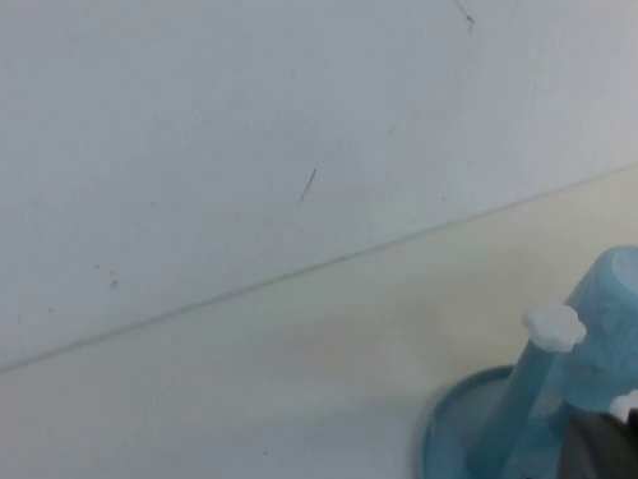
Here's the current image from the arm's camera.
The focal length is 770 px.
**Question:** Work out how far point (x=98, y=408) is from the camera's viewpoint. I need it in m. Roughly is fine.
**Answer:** That's 0.53 metres.

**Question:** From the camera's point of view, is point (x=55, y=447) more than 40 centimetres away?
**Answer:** Yes

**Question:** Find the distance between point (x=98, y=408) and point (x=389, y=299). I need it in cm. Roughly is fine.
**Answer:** I'd say 25 centimetres.

